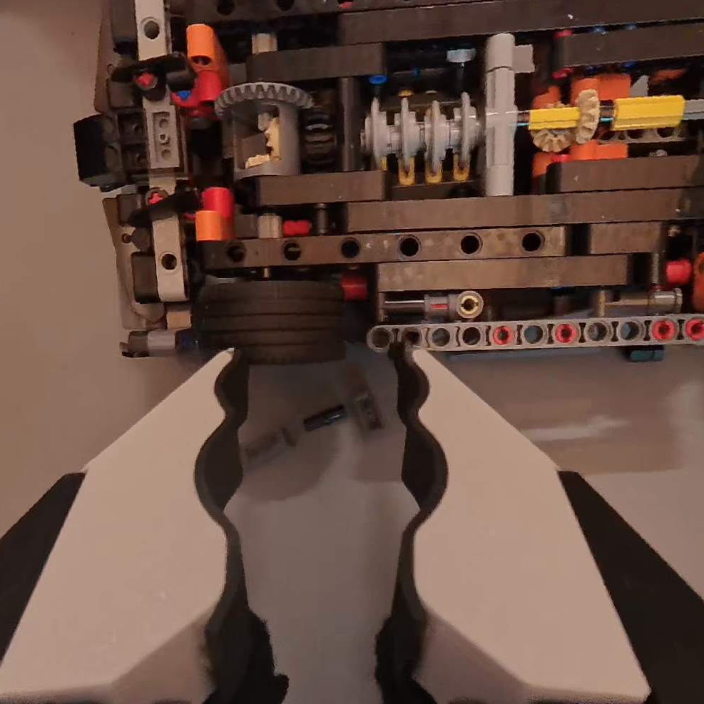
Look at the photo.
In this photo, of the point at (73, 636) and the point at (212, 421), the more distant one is the point at (212, 421).
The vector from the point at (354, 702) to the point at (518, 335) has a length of 123 mm.
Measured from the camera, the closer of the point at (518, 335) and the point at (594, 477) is the point at (518, 335).
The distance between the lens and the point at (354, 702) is 171 mm.
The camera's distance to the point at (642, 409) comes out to 195 mm.
